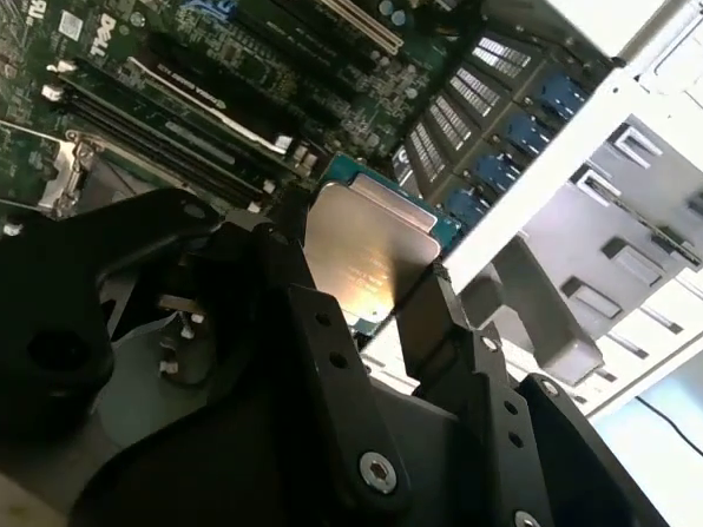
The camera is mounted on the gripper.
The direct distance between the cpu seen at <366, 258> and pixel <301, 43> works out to 197 millimeters.
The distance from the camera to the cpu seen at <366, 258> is 151 millimeters.
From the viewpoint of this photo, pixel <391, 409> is 84 millimeters away.
